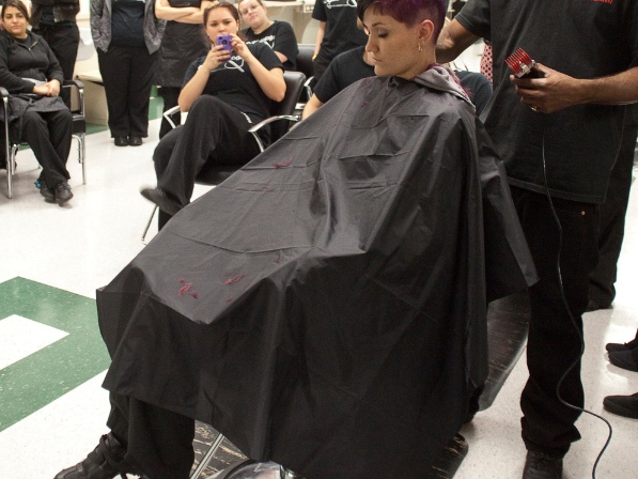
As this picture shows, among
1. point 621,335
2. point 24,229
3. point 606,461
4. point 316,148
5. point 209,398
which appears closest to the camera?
point 209,398

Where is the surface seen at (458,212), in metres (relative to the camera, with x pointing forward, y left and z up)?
(1.56, -0.28, 0.06)

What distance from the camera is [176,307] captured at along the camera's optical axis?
4.70 ft

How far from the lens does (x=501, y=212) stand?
160cm

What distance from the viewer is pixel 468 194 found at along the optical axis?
156cm

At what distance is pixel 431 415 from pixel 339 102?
0.73 metres

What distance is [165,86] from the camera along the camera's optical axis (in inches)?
189

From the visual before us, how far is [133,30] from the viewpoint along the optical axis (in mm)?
5161

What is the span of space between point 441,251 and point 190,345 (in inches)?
20.2

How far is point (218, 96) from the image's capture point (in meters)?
3.54

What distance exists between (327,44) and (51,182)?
1679 mm

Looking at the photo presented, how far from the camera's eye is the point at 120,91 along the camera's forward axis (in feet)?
17.4

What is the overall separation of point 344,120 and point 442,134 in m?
0.27

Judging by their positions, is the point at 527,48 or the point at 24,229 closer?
the point at 527,48

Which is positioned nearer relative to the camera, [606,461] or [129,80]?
[606,461]

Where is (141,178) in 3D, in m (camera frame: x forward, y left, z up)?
(4.65, 1.09, 0.38)

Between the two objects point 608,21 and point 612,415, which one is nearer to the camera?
point 608,21

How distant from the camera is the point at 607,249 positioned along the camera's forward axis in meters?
2.93

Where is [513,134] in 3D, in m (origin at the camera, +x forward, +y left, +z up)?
(1.77, -0.44, 0.25)

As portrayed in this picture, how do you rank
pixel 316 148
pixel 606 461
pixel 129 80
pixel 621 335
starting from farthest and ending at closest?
pixel 129 80 > pixel 621 335 > pixel 606 461 > pixel 316 148

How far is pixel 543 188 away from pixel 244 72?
2102mm

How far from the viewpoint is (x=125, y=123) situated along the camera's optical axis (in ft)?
17.7

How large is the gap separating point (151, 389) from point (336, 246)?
1.46ft
